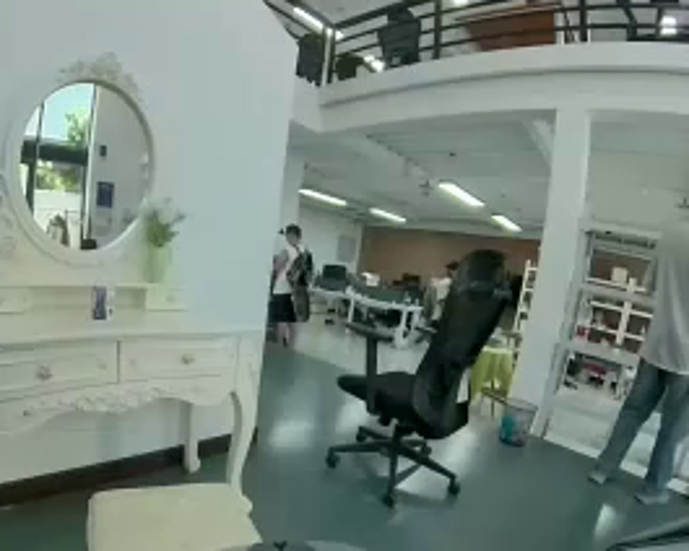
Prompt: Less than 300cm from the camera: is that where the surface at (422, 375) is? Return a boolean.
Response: true

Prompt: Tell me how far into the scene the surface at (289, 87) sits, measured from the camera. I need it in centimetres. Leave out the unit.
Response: 178.8

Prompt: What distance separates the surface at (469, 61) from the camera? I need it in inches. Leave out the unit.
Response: 118.1

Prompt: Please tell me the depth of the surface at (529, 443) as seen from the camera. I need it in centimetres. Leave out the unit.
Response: 257.7

